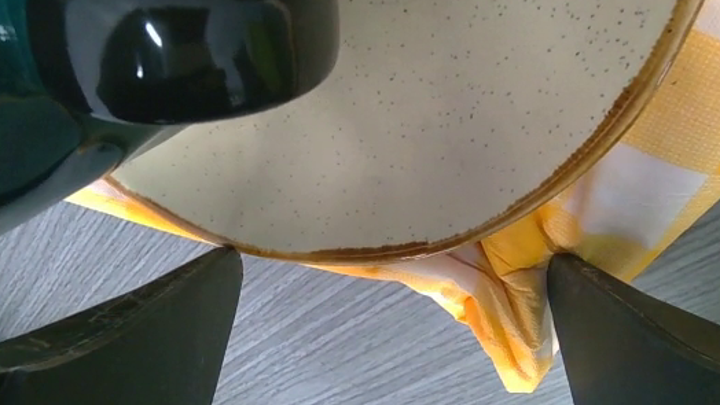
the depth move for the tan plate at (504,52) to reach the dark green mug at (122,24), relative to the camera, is closer
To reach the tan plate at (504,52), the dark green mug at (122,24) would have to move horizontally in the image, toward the right.
